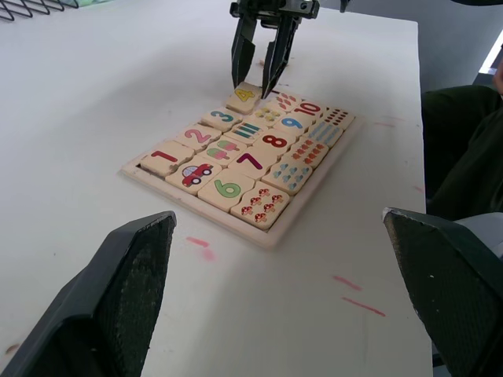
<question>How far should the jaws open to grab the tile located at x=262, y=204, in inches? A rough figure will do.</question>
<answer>Approx. 1 in</answer>
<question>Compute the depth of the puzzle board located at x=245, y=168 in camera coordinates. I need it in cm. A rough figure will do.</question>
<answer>Approx. 23 cm</answer>
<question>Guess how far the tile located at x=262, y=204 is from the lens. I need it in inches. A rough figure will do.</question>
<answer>Approx. 8 in</answer>
